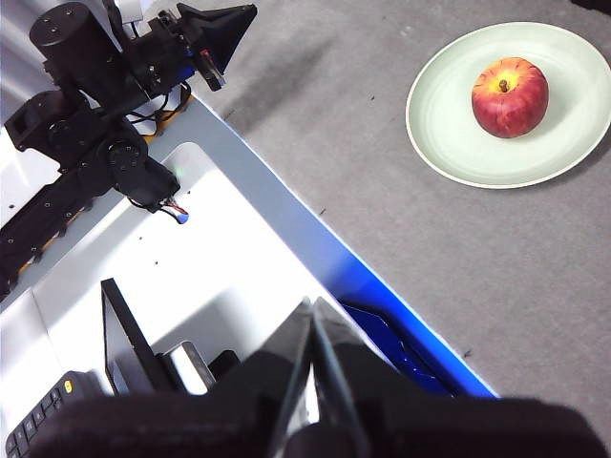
[request] Find the apple. Give the pixel, then the depth in millimetres.
[reply] 511,95, 401 millimetres
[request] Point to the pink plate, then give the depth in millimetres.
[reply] I can't answer that: there isn't a pink plate in the photo.
[request] Guess how far the point at 554,93 is from the lens. A rough figure will do.
[reply] 456 millimetres
[request] At which pixel can you see a plate, and how far away, in millimetres?
[reply] 449,114, 493 millimetres
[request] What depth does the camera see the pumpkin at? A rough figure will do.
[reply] I can't spot any pumpkin.
